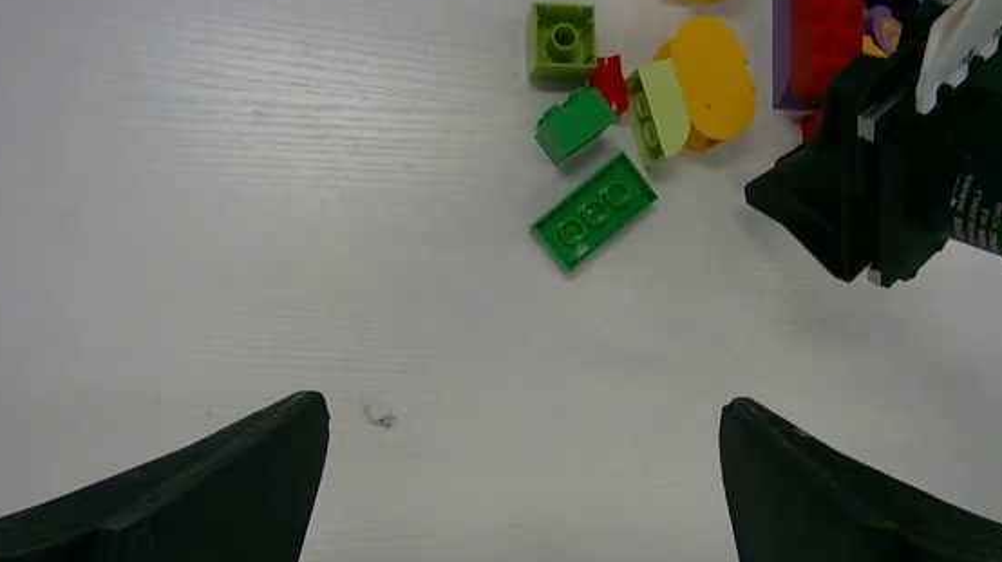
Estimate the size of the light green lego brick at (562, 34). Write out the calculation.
Physical span ≈ 3.7 cm
Edge pixels: (562, 4), (562, 80)
Span in pixels = 80 − 4 = 76 px
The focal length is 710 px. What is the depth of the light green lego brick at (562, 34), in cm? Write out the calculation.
Depth = focal length × physical span / span in pixels = 710 × 3.7 / 76 = 34.6 cm
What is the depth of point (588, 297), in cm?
37.7
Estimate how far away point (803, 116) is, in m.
0.397
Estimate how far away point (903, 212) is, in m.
0.264
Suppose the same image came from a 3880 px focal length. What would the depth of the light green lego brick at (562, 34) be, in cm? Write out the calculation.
Depth = focal length × physical span / span in pixels = 3880 × 3.7 / 76 = 188.9 cm
